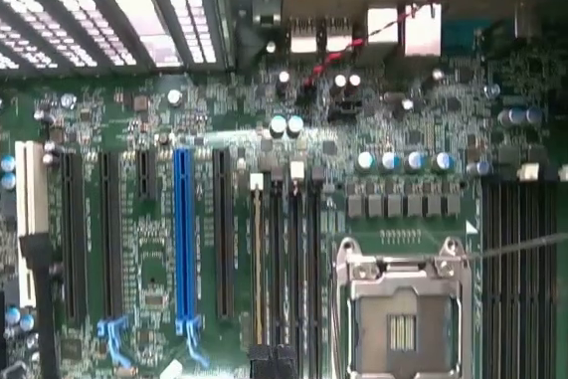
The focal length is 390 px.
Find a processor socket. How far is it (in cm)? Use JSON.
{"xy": [405, 309], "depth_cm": 21.1}
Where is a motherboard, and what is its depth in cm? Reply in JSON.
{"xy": [224, 213], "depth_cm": 21.2}
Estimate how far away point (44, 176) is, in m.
0.212
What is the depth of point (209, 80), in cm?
21.4
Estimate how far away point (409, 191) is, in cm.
21.2
